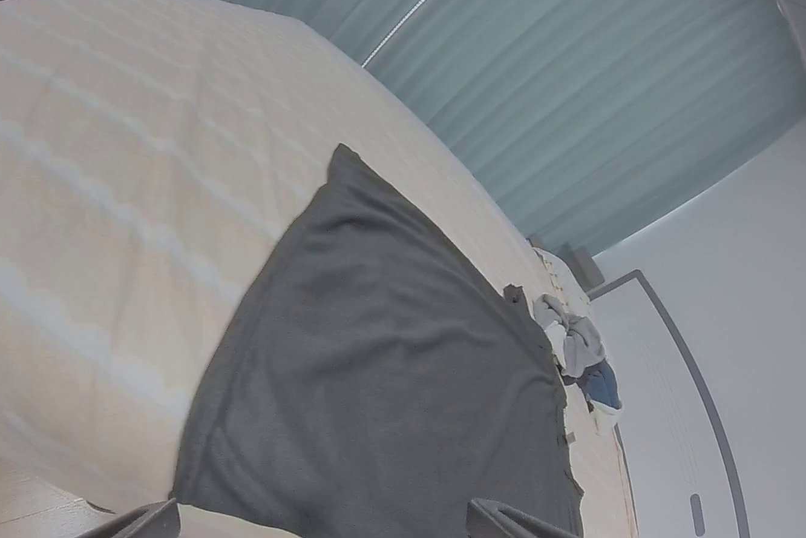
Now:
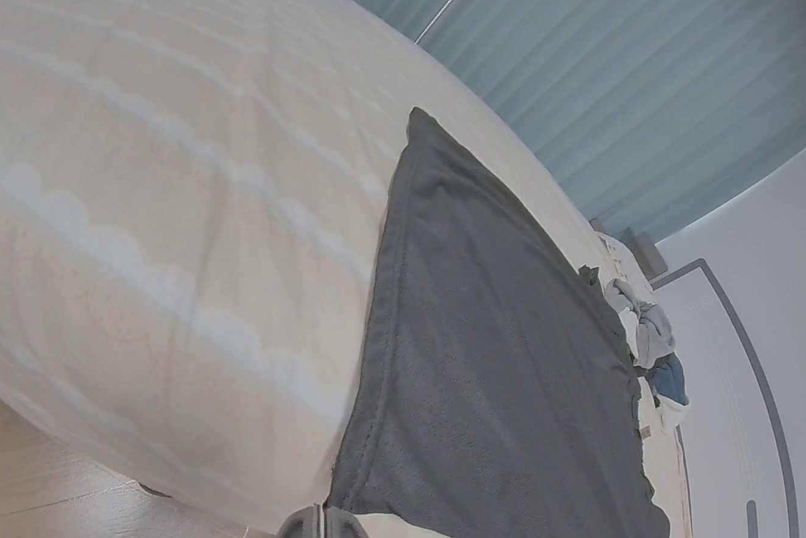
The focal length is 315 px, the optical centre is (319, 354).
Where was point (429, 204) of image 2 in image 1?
[327, 240]
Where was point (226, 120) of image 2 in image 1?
[144, 179]
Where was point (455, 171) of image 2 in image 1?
[369, 206]
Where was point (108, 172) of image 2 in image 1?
[40, 240]
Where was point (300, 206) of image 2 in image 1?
[204, 260]
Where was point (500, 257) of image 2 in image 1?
[405, 287]
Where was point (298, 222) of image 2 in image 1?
[201, 275]
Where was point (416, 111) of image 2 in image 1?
[340, 148]
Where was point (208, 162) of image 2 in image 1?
[125, 225]
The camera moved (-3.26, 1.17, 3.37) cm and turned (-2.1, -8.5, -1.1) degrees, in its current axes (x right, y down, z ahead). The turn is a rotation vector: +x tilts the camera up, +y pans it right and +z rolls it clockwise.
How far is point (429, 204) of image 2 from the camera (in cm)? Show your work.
Match in image 1: (327, 240)
Lens distortion: too large to triangulate
Estimated depth ≈ 22.1 cm
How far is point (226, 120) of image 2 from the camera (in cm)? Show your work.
Match in image 1: (144, 179)
Lens distortion: too large to triangulate
Estimated depth ≈ 15.5 cm
